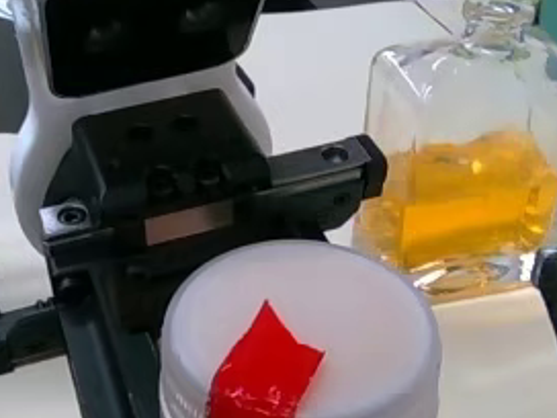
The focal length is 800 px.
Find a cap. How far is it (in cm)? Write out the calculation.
Position in the image: (293, 353)
Edge pixels: (160, 384), (437, 384)
Span in the image = 437 - 160 = 277 px
Real span ≈ 3.5 cm
Distance from the camera = focal length × real span / span in the image = 800 × 3.5 / 277 = 10.1 cm
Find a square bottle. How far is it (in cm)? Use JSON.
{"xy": [478, 162], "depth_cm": 36.4}
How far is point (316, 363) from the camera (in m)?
0.097
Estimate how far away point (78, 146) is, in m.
0.166
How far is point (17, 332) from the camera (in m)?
0.176
